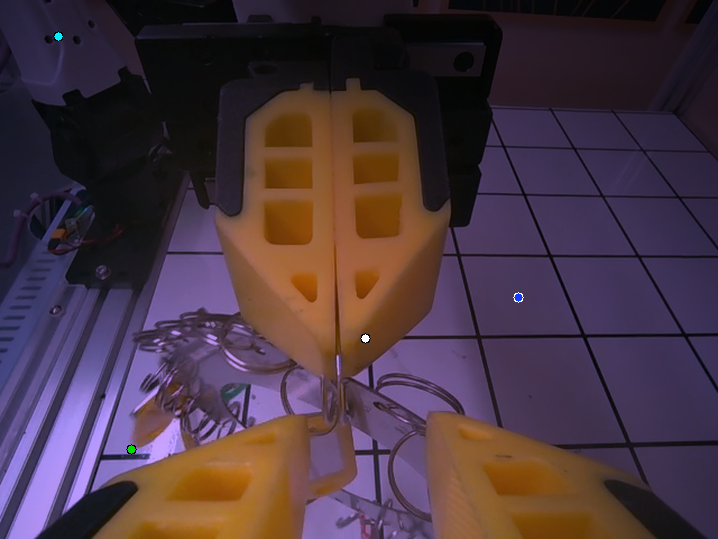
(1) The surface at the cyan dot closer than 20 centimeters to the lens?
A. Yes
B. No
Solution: B
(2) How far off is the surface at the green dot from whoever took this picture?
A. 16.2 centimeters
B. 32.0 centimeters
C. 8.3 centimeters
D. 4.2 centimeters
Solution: B
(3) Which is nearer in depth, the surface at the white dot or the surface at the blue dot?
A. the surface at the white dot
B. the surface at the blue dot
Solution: A
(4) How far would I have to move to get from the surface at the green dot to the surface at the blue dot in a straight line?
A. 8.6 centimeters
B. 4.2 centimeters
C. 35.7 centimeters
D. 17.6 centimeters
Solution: C
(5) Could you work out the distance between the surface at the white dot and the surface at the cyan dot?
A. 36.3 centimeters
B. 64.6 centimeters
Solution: A
